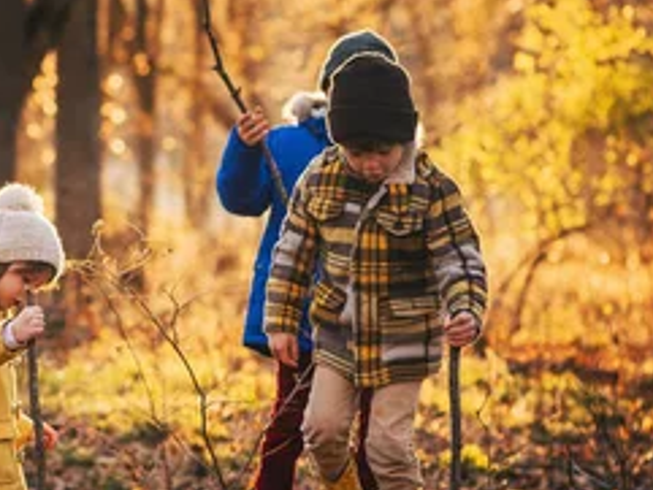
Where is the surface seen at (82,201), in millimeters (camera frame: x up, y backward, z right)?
(450, -16502, -2515)

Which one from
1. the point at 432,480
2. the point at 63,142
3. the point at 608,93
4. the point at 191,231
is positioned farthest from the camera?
the point at 191,231

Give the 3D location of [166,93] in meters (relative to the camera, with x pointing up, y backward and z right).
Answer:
(2.69, -28.56, -2.84)

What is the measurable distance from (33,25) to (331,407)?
6448mm

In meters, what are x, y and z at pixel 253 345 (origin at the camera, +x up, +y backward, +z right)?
(-0.37, -5.96, -0.27)

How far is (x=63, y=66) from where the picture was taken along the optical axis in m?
16.3

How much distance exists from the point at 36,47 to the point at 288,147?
17.9 ft

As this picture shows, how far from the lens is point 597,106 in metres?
13.6

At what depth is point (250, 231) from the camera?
26.1 m

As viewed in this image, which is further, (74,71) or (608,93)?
(74,71)

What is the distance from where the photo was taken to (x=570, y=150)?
550 inches

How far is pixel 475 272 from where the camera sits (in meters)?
5.09

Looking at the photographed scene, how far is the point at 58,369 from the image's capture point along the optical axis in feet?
39.0

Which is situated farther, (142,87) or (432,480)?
(142,87)

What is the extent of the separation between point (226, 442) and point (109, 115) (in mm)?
16117

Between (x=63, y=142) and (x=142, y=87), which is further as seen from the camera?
(x=142, y=87)

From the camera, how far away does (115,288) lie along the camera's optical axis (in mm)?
5262

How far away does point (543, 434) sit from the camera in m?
9.82

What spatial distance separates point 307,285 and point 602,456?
117 inches

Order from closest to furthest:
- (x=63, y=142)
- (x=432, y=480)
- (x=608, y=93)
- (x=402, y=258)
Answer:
(x=402, y=258) < (x=432, y=480) < (x=608, y=93) < (x=63, y=142)

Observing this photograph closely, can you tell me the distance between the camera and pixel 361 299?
5282 millimetres

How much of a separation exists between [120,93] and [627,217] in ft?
57.9

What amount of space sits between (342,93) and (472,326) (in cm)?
87
